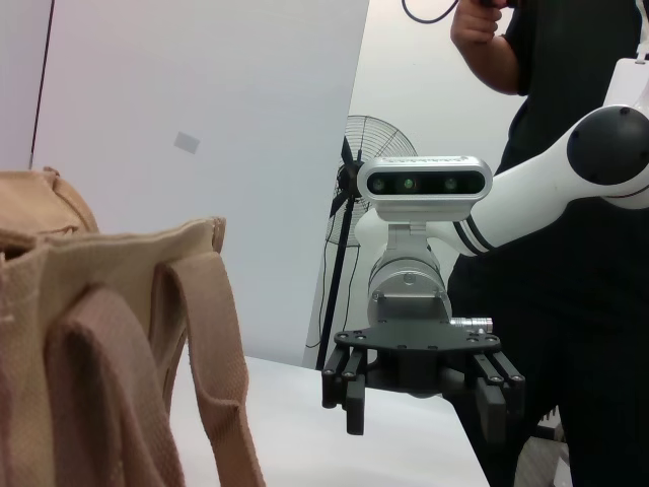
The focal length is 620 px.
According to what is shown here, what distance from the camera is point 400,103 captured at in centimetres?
196.1

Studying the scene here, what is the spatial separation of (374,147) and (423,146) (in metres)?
0.17

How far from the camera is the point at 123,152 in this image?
85.9cm

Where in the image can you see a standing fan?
(355, 172)

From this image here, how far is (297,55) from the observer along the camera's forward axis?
0.84 metres

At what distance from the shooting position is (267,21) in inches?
32.69

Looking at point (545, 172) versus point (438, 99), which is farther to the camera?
point (438, 99)

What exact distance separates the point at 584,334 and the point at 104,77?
77.3 centimetres

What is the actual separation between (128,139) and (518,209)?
0.54m

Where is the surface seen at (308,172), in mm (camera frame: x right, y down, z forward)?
(-13, -103, 864)

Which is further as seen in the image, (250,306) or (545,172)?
(250,306)

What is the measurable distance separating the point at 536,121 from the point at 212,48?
482 mm

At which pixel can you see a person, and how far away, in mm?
(553, 101), 895 mm

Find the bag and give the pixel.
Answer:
(91, 345)

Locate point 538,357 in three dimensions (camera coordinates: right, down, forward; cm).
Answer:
(33.9, 17.1, 95.6)

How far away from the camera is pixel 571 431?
996 millimetres

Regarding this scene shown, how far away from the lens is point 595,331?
909 millimetres

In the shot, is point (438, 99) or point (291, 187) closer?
point (291, 187)

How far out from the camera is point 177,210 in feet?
2.85

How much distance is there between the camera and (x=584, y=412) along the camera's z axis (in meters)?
0.96
